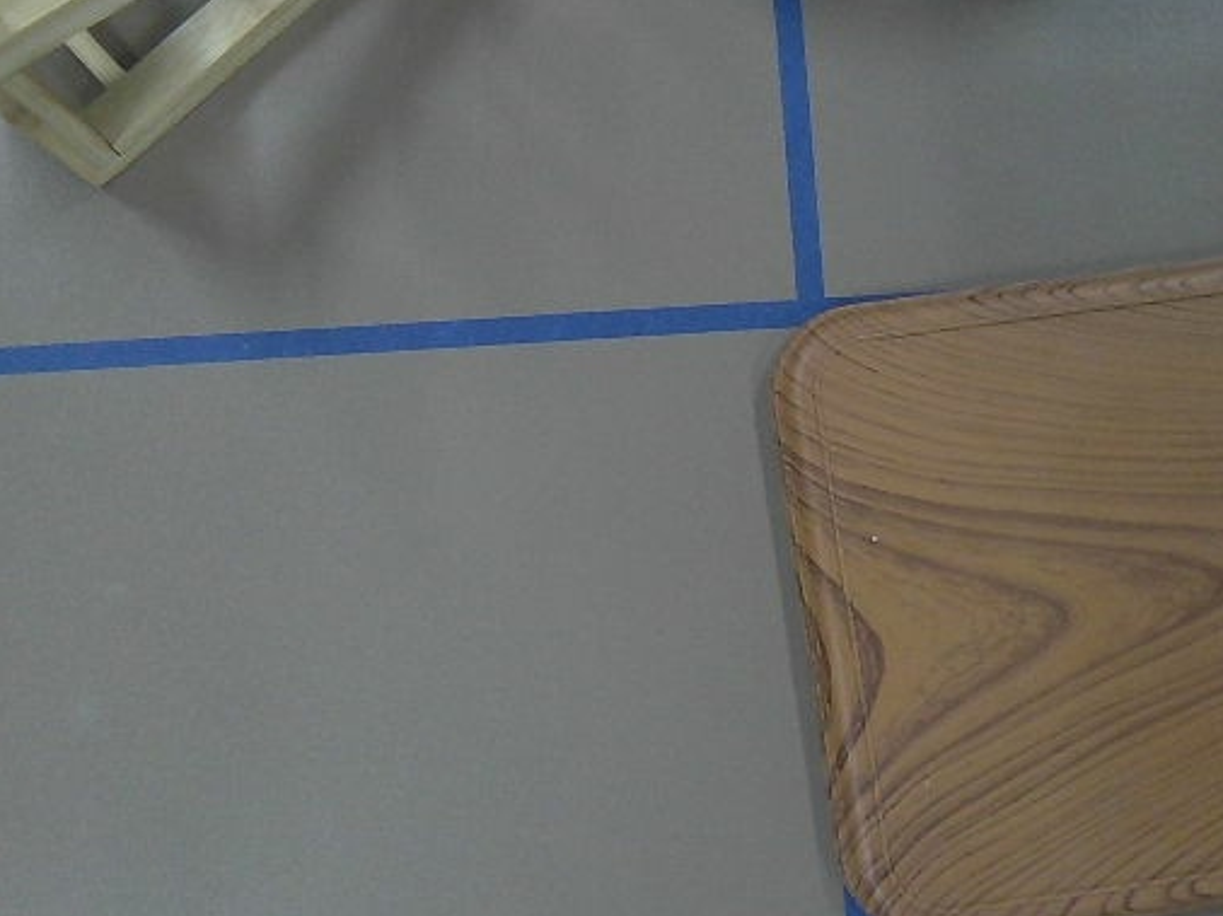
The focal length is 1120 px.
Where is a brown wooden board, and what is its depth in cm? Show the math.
Location: (1086, 503)
Endpoints: (1074, 283), (1155, 914)
Span in the image = √((1155 − 1074)² + (914 − 283)²) = 636 px
Physical span ≈ 21.3 cm
Distance from the camera = focal length × physical span ÷ span in the image = 1120 × 21.3 ÷ 636 = 37.5 cm
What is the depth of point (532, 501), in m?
0.40
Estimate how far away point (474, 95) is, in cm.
41.5
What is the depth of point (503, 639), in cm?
39.3
